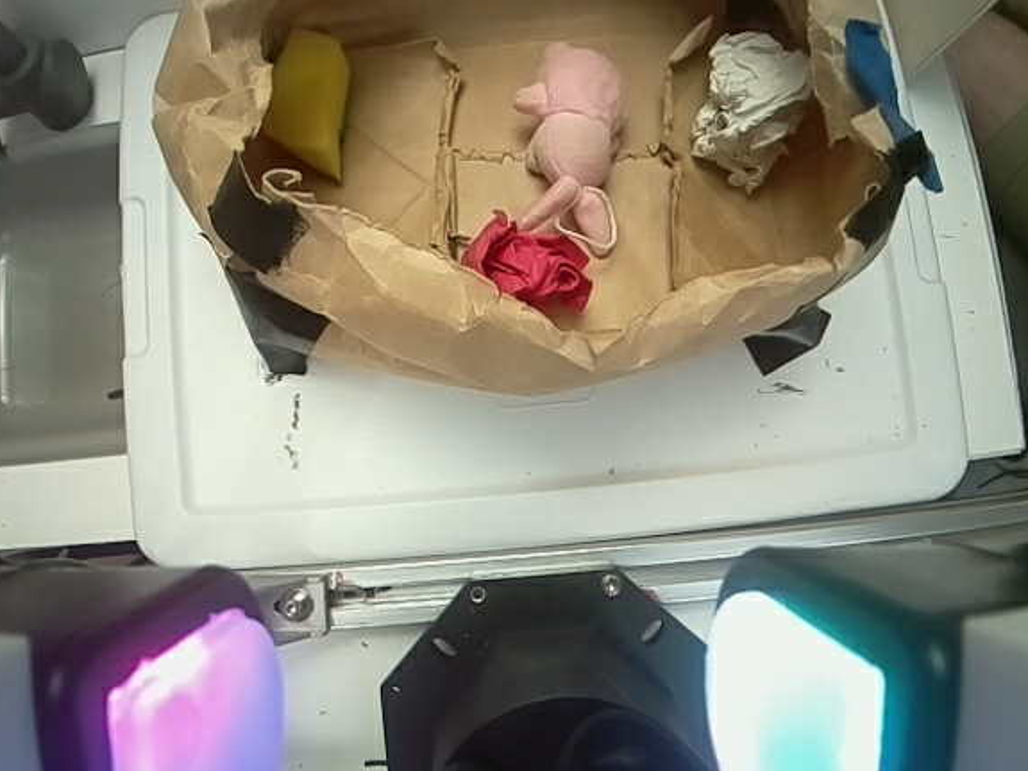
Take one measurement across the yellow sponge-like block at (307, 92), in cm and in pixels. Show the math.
Actual size ≈ 5.9 cm
Endpoints: (301, 160), (313, 32)
Apparent size = √((313 - 301)² + (160 - 32)²) = 129 px
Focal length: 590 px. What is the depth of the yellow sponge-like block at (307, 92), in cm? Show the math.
Depth = focal length · actual size / apparent size = 590 · 5.9 / 129 = 27.0 cm
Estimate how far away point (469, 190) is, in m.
0.282
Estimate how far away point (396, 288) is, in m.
0.161
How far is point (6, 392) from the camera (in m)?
0.320
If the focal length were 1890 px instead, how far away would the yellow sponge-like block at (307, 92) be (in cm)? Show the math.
Depth = focal length · actual size / apparent size = 1890 · 5.9 / 129 = 86.4 cm
